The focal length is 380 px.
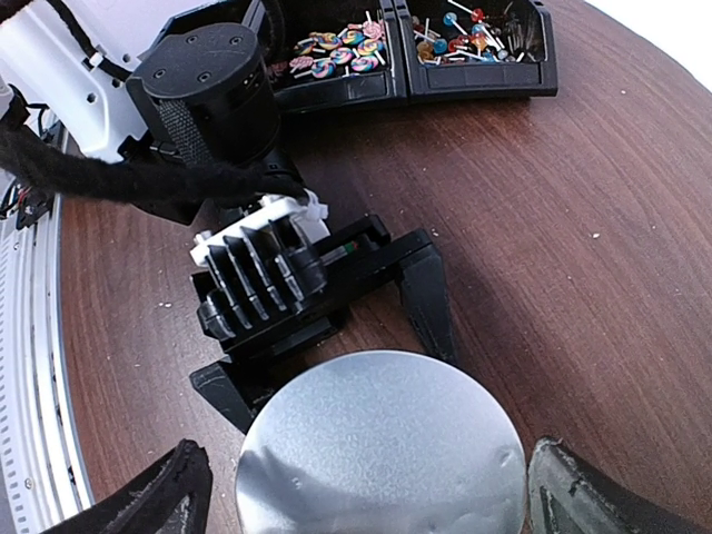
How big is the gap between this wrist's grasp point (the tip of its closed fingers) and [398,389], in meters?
0.023

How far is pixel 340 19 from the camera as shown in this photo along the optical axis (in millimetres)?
352

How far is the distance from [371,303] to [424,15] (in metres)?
0.317

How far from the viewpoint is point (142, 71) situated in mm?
141

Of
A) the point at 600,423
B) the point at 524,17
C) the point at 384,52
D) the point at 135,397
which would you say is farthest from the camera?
the point at 384,52

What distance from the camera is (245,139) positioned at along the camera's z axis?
0.167m

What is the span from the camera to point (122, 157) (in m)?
0.193

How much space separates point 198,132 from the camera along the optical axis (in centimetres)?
14.6

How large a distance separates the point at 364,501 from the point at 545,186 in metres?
0.238

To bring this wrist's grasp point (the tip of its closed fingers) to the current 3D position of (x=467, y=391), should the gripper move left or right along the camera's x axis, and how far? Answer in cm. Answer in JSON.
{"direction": "right", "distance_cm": 2.7}

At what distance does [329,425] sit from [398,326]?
13.3 centimetres

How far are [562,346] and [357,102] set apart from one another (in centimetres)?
21.9

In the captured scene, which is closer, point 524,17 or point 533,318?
point 533,318

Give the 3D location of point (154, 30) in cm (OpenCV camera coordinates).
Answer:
(-35.0, -39.5, 48.6)

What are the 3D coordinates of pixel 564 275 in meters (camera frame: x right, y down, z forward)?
(0.129, 0.007, 0.216)

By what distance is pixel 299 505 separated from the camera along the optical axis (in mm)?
85

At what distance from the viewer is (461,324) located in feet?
0.707

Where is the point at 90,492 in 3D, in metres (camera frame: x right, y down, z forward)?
(-0.206, 0.173, 0.199)

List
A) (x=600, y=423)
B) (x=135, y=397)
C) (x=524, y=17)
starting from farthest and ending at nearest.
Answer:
(x=524, y=17) > (x=135, y=397) > (x=600, y=423)

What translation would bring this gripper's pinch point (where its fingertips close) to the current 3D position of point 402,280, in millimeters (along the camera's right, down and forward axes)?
(16, -47, 72)

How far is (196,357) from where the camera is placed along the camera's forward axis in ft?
0.767

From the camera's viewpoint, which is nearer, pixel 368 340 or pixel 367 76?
pixel 368 340

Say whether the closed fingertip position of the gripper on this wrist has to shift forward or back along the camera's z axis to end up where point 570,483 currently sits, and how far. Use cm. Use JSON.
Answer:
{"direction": "back", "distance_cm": 2.4}

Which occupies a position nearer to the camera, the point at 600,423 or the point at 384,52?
the point at 600,423

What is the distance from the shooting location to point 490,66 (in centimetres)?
24.7

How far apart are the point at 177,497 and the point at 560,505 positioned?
0.319ft

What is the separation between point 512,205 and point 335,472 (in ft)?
0.699
